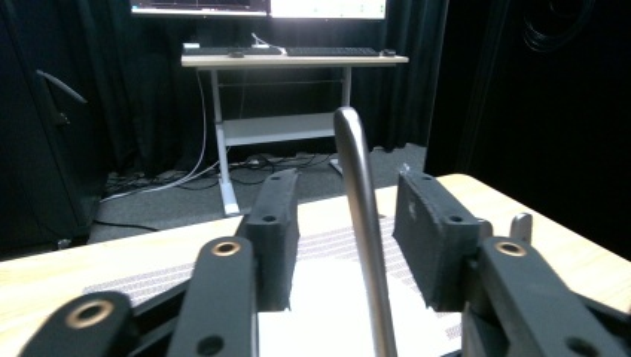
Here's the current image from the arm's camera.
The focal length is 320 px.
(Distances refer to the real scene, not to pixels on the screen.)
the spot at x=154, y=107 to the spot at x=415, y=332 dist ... 1.82m
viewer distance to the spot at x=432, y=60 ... 2.24m
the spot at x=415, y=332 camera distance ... 0.29m
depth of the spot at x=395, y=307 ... 0.32m
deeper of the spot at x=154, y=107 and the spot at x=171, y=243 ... the spot at x=154, y=107
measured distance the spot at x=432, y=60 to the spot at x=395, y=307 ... 2.26m
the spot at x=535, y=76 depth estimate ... 1.21m
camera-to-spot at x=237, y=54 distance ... 1.32m
